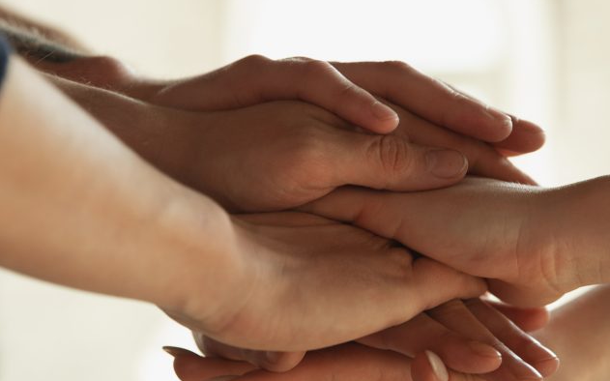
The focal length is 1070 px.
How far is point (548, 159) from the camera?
4.21m

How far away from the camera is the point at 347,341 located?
1.08 m

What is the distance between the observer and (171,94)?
47.6 inches

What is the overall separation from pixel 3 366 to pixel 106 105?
11.0ft

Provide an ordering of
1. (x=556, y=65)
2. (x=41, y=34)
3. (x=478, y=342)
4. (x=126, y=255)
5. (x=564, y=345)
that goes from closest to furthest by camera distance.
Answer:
(x=126, y=255) → (x=478, y=342) → (x=564, y=345) → (x=41, y=34) → (x=556, y=65)

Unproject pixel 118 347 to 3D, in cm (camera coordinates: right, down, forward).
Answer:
(-72, 61, 421)

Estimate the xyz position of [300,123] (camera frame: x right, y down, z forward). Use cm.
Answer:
(0, -7, 110)

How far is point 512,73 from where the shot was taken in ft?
14.0

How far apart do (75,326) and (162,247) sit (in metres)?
3.62

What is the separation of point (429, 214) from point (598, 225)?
7.2 inches

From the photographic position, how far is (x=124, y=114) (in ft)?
3.69

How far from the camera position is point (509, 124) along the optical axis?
1155 millimetres

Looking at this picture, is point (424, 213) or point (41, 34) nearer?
point (424, 213)

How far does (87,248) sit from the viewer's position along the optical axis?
0.69m

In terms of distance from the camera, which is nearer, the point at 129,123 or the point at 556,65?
the point at 129,123

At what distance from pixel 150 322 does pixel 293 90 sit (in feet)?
10.4

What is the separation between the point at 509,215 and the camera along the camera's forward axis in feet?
3.58

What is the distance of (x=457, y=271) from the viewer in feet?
3.75

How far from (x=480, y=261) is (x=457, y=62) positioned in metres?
3.35

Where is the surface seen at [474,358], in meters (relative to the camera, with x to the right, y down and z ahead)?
(0.16, 0.16, 0.99)

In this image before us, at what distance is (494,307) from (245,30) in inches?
124

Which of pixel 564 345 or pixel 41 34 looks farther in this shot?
pixel 41 34

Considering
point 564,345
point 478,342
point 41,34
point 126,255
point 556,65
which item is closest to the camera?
point 126,255
